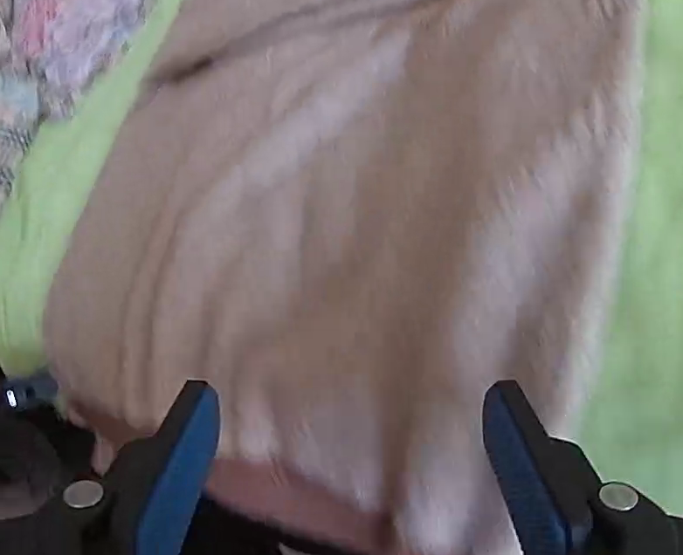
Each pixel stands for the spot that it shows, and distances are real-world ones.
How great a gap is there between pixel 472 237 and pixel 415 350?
0.043m

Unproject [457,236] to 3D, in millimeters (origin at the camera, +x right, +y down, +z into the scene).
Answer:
(40, -14, 184)

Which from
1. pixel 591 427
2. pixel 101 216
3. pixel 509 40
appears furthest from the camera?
pixel 101 216

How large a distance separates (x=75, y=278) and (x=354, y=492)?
1.073 feet

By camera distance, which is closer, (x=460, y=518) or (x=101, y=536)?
(x=101, y=536)

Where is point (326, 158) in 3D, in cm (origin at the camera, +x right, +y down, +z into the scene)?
(-0.8, -6.3, 28.1)

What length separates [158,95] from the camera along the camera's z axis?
464mm

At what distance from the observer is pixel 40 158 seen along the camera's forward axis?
2.247 ft

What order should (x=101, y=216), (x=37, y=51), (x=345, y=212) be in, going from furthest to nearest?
(x=37, y=51)
(x=101, y=216)
(x=345, y=212)

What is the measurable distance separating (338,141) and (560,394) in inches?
7.52

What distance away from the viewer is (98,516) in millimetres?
73

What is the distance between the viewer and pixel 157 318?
311 millimetres

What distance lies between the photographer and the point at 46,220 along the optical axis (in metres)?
0.538

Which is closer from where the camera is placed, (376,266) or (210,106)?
(376,266)

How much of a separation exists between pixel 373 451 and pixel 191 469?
0.321 ft

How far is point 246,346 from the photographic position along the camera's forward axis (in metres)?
0.250

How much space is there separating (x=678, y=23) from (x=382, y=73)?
173mm

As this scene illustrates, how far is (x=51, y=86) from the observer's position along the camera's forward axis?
2.410ft

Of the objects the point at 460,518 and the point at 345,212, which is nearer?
the point at 460,518

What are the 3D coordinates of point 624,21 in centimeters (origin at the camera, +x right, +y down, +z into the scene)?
(11.1, -9.9, 17.3)

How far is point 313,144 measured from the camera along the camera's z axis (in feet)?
0.947

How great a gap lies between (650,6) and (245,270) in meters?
0.232

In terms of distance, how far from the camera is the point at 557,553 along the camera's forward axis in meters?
0.067
